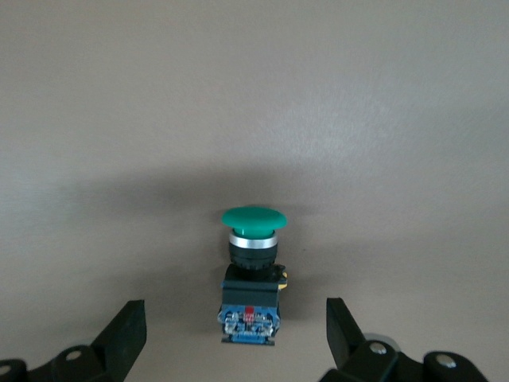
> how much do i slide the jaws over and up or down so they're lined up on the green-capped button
0.007 metres to the right and 0.041 metres up
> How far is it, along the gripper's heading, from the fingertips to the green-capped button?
about 0.015 metres
